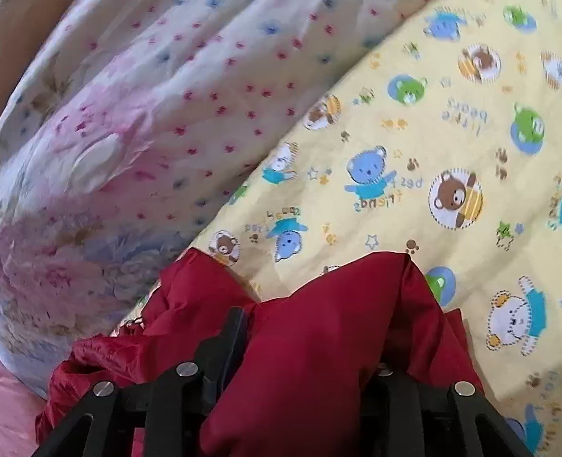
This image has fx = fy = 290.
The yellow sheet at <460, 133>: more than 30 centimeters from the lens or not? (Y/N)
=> N
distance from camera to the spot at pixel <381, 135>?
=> Around 16.1 centimeters
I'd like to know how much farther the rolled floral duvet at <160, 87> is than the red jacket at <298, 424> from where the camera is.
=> Around 12.7 centimeters
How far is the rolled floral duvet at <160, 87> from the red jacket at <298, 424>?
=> Around 22.6 centimeters
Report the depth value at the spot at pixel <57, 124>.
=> Around 18.8 centimeters
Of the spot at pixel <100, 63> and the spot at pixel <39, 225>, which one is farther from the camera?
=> The spot at pixel <39, 225>
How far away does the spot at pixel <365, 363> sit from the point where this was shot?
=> Around 7.8 centimeters
